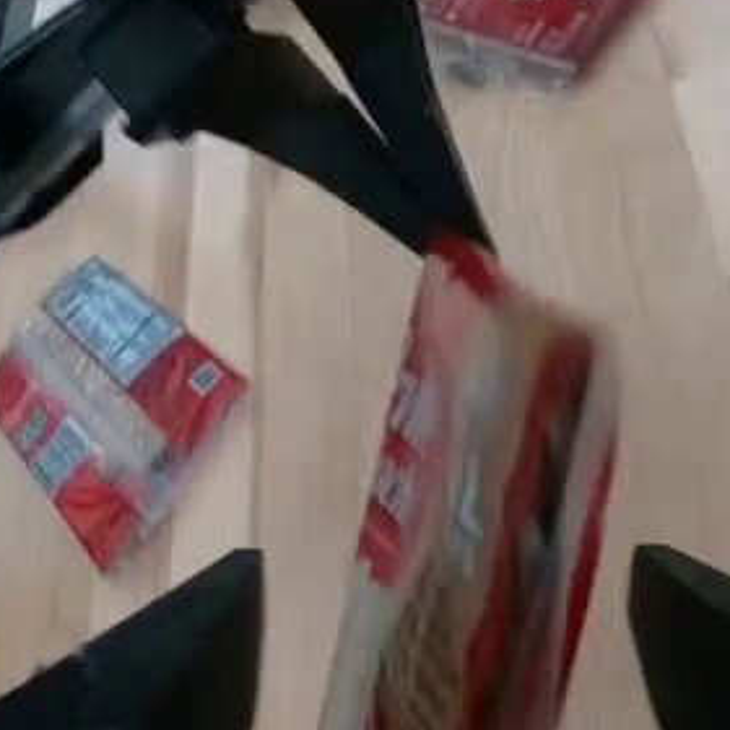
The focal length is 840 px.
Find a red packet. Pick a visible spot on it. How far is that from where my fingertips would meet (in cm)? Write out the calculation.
Where the fingertips would meet: pixel (442, 581), depth ≈ 10.9 cm
Red packet: pixel (113, 393), depth ≈ 39.2 cm
Forward = object depth - fingertip depth = 39.2 - 10.9 = 28.3 cm
Right of the fingertips ≈ -12.7 cm
Down from the fingertips ≈ -4.0 cm
Total distance = √(forward² + right² + down²) = √(28.3² + (-12.7)² + (-4.0)²) = 31.3 cm
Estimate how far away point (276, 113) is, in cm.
17.0
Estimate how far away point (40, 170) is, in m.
0.179
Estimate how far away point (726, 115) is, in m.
0.289
